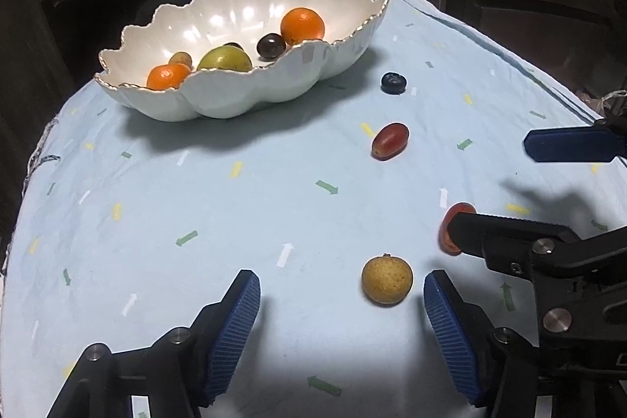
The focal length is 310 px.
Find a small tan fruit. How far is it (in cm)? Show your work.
Pixel: (386, 276)
Endpoints: (363, 270), (410, 289)
Span in the image = √((410 - 363)² + (289 - 270)²) = 51 px
True span ≈ 2.3 cm
Depth = focal length · true span / span in the image = 310 · 2.3 / 51 = 14.0 cm
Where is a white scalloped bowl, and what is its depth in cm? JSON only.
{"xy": [240, 14], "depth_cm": 33.6}
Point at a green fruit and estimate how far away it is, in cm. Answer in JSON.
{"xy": [229, 58], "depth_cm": 21.2}
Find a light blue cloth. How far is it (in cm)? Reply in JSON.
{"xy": [131, 183], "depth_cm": 19.5}
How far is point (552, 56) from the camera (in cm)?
72.9
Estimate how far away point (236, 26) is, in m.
0.33
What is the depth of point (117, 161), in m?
0.21
